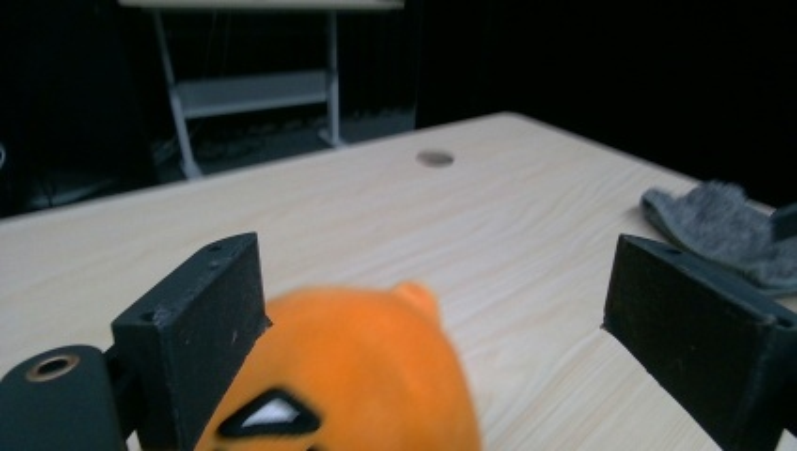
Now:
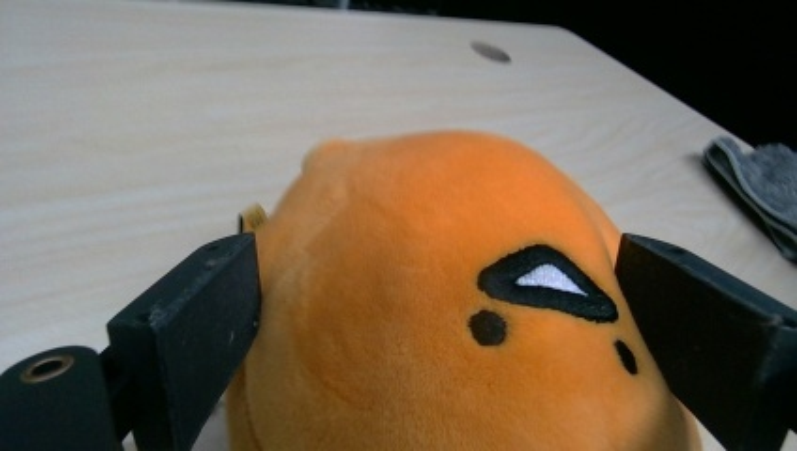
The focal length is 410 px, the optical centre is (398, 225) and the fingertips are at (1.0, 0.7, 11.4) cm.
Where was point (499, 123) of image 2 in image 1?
[438, 226]
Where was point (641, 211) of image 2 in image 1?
[577, 279]
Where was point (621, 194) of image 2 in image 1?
[556, 267]
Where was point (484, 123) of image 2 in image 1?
[424, 230]
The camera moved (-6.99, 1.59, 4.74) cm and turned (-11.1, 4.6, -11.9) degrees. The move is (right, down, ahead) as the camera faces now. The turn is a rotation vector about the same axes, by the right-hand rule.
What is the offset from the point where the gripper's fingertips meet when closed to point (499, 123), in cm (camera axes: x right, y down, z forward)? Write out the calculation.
Same point in image 1: (438, 226)
Lens distortion: small
With the camera's turn undone = (438, 226) rotated by (11.1, -4.6, 11.9) degrees = (413, 151)
Shift in x = 413 - 499 = -86 px
Pixels from centre = 413 - 398 = 15 px
Depth = (focal length * move right - pixels from centre * move ahead) / shift = (410 * (-6.99) - 15 * 4.74) / (-86) = (-2865.9 - 71.1) / (-86) = -2937 / (-86) = 34.2 cm
Right of the camera = (x - centre x) * depth / focal length = (499 - 398) * 34.2 / 410 = 8.4 cm
Down from the camera = (y - centre y) * depth / focal length = (123 - 225) * 34.2 / 410 = -8.5 cm
From the fingertips = (right, down, depth) - fingertips = (8.4, -8.5, 34.2) - (1.0, 0.7, 11.4) = (7.4, -9.2, 22.8) cm
Between the fingers? no
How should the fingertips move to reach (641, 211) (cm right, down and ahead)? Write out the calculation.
Same point in image 1: (577, 279)
Lens distortion: small
With the camera's turn undone = (577, 279) rotated by (11.1, -4.6, 11.9) degrees = (531, 230)
Shift in x = 531 - 641 = -110 px
Pixels from centre = 531 - 398 = 133 px
Depth = (focal length * move right - pixels from centre * move ahead) / shift = (410 * (-6.99) - 133 * 4.74) / (-110) = (-2865.9 - 630.42) / (-110) = -3496.32 / (-110) = 31.8 cm
Right of the camera ≈ 19.1 cm
Down from the camera ≈ -1.1 cm
From the fingertips = (right, down, depth) - fingertips = (19.1, -1.1, 31.8) - (1.0, 0.7, 11.4) = (18.1, -1.8, 20.4) cm
Between the fingers? no
